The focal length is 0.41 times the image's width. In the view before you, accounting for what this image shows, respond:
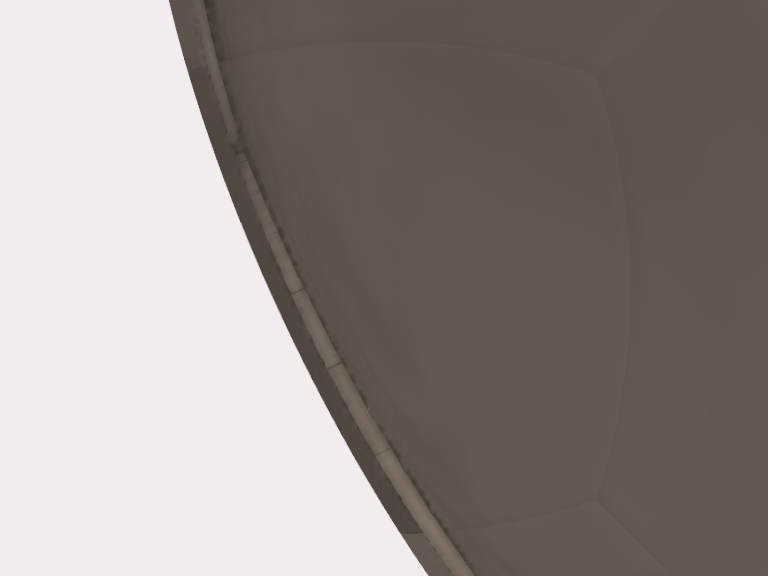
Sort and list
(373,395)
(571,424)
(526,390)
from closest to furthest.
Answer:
1. (571,424)
2. (526,390)
3. (373,395)

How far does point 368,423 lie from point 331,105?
1.727 meters

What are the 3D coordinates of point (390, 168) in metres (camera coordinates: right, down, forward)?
(0.005, -0.087, 0.216)

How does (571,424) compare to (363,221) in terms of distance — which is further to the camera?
(363,221)

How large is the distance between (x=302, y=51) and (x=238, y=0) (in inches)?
18.25

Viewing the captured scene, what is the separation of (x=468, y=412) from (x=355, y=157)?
0.264 m

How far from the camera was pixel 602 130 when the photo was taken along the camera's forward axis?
7.2cm

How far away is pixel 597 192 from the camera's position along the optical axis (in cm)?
8.5

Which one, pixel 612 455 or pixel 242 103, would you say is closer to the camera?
pixel 612 455

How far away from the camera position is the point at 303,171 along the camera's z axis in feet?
1.635

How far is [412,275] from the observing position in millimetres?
269

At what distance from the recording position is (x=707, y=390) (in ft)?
0.204

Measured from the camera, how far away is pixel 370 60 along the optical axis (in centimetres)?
16.6

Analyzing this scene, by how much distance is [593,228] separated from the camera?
9.3 centimetres

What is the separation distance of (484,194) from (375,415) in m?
1.455

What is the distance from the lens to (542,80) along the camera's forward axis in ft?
0.267

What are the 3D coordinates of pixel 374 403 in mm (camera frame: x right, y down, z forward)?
(-37, 450, 1165)

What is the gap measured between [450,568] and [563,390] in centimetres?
190.1

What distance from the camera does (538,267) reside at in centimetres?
12.9

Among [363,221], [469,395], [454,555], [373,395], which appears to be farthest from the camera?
[454,555]

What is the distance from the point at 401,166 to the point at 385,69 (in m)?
0.067

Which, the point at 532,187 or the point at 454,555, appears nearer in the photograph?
the point at 532,187

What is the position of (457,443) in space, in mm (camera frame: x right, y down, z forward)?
(95, 202, 366)
